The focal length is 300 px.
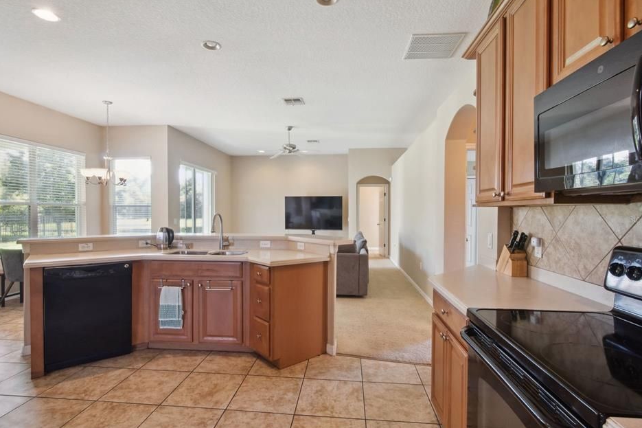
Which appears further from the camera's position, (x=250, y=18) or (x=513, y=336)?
(x=250, y=18)

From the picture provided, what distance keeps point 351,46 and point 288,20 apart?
0.68 meters

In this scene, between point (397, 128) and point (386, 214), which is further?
point (386, 214)

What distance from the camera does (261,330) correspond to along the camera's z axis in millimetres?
2581

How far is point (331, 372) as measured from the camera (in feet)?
8.17

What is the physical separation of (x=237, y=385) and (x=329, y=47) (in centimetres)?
301

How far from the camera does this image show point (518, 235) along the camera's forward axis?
2.02m

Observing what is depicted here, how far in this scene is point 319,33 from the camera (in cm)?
265

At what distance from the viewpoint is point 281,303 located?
99.4 inches

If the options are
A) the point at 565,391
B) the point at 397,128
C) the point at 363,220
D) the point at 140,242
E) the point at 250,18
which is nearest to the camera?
the point at 565,391

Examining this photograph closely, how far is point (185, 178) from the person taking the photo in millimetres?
6493

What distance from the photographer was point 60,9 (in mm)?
2368

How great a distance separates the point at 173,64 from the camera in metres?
3.22

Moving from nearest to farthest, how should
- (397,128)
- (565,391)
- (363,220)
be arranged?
(565,391) < (397,128) < (363,220)

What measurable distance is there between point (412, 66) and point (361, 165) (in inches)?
182

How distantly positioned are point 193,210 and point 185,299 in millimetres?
4562

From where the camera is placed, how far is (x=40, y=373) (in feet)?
7.71

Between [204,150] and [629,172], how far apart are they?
7.42m

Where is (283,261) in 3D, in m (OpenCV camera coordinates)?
(-0.31, 0.39, 2.50)

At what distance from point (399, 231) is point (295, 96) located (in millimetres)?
4206

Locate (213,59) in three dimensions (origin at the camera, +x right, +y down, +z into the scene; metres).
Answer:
(-1.09, -1.57, 3.11)

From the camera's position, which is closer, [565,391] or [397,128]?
[565,391]

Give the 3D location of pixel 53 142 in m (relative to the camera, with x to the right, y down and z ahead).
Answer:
(-4.28, -1.14, 4.84)
